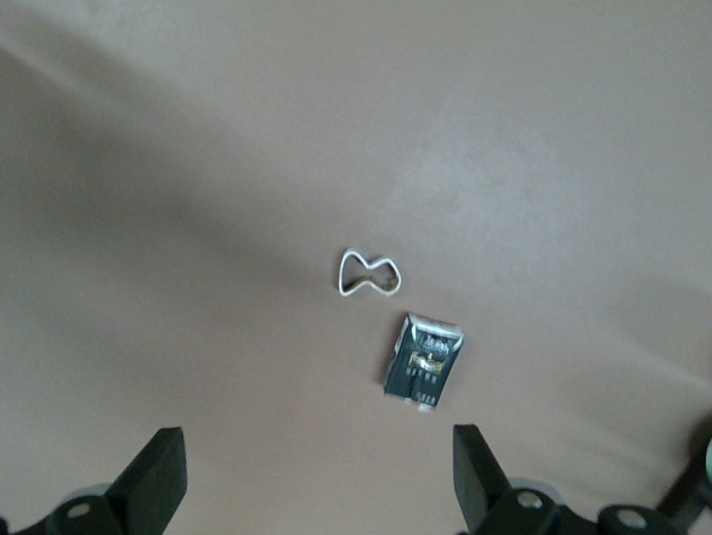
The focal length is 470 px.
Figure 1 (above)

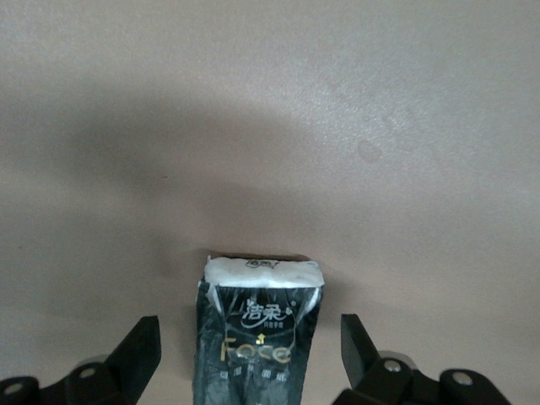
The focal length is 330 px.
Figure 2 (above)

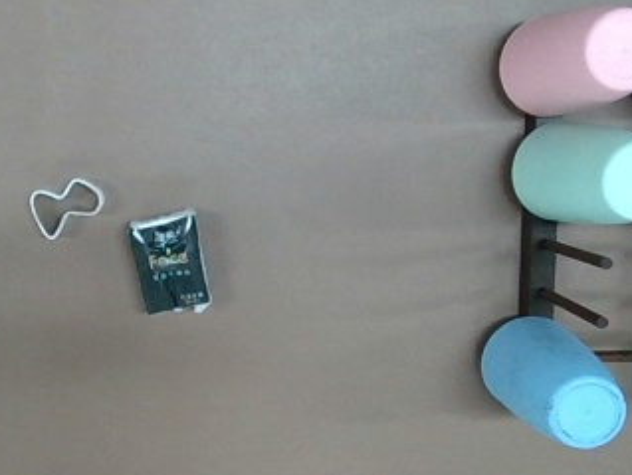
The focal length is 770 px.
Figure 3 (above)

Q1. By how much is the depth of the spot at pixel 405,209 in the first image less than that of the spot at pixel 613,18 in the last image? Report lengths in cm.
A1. 8.8 cm.

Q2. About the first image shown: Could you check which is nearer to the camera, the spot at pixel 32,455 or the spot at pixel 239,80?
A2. The spot at pixel 239,80.

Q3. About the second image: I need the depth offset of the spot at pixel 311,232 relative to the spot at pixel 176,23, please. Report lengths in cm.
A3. 2.4 cm.

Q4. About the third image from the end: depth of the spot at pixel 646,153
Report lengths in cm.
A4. 40.5 cm.

